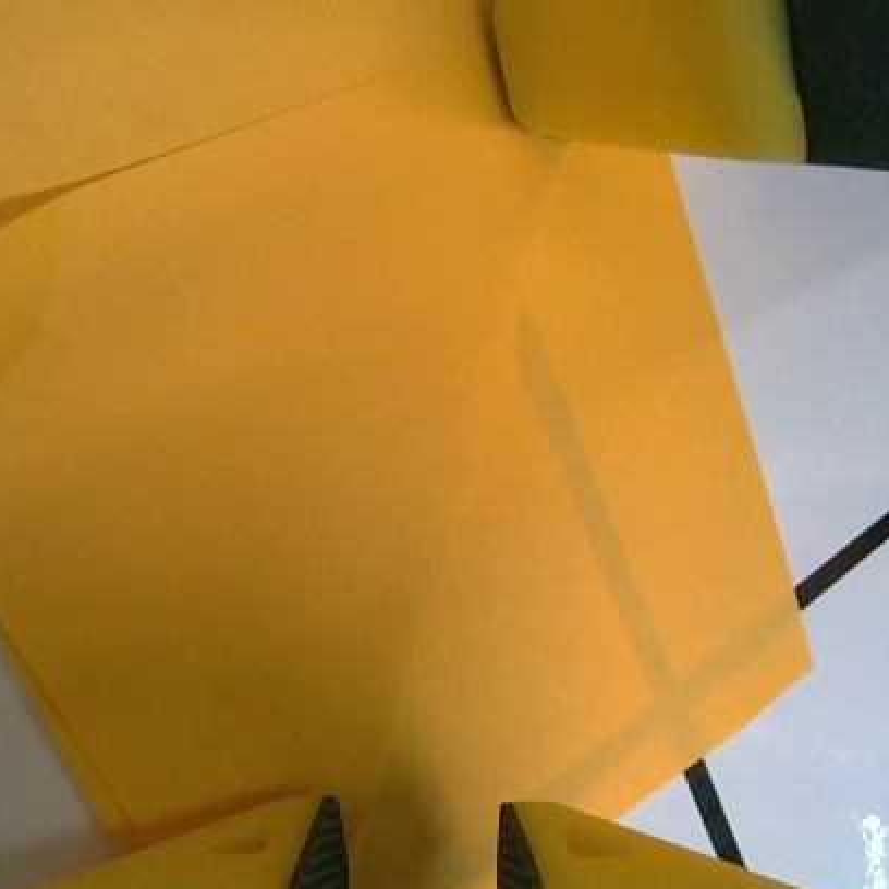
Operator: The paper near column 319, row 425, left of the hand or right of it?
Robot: left
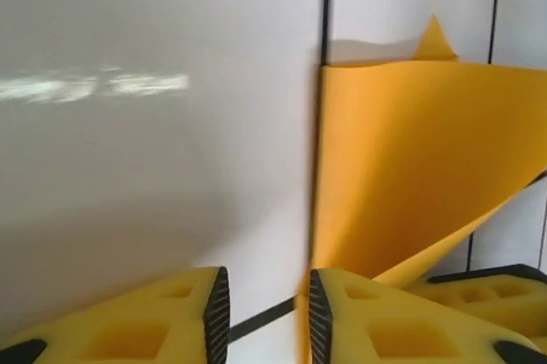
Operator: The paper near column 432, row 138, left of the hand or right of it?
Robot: right
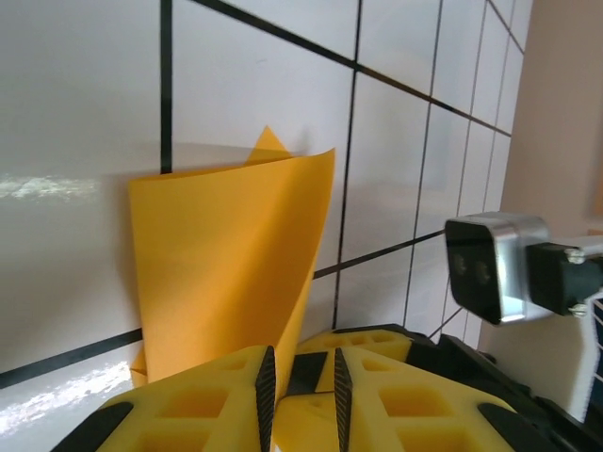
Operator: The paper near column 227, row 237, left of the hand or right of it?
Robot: left
